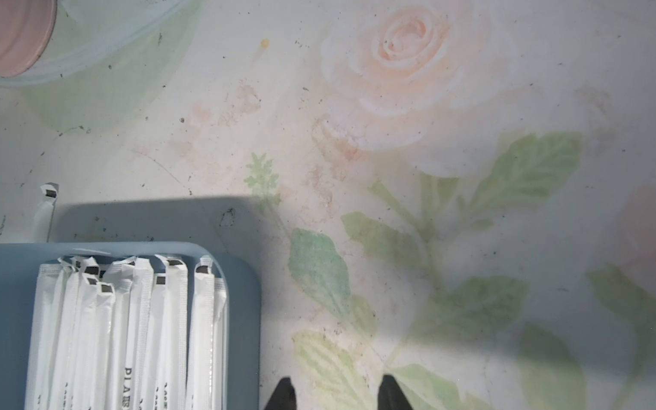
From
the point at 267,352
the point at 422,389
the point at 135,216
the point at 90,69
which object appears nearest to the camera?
the point at 422,389

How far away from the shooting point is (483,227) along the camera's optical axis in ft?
0.49

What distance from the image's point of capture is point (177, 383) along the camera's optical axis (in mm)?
170

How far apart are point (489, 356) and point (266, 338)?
0.12 m

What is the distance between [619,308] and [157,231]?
0.858 ft

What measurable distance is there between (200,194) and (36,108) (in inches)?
7.06

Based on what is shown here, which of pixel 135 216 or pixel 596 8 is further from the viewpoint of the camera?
pixel 135 216

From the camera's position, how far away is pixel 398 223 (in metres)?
0.16

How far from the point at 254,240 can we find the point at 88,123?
0.17m

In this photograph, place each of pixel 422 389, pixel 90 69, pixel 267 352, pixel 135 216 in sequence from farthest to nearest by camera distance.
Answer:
pixel 90 69 > pixel 135 216 > pixel 267 352 > pixel 422 389

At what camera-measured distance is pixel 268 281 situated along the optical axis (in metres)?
0.17

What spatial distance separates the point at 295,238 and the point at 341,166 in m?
0.05

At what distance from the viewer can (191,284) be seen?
0.591 feet

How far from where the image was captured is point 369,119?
171 mm

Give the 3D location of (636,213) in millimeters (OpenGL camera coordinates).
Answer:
(142, -4, -133)

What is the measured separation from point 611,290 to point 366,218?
0.12 metres

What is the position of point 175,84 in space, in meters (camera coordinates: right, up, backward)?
(-0.108, 0.079, -0.211)

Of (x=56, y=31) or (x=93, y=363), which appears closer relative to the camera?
(x=93, y=363)

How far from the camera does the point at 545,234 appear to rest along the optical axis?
0.14 meters

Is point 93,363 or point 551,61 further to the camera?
point 93,363

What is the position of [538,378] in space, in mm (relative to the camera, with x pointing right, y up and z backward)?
(100, -77, -133)

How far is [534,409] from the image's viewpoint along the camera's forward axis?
132 millimetres

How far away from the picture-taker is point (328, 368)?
6.18 inches
